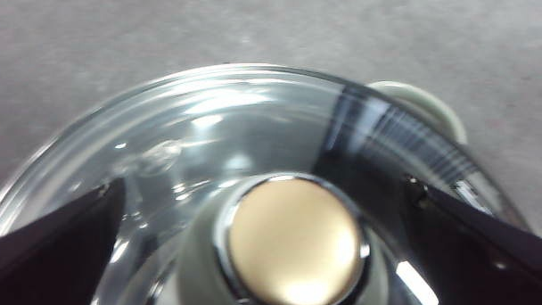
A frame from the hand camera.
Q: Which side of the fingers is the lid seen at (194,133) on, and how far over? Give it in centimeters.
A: Left by 3.7 cm
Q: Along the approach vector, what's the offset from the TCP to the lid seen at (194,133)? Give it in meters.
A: 0.086 m
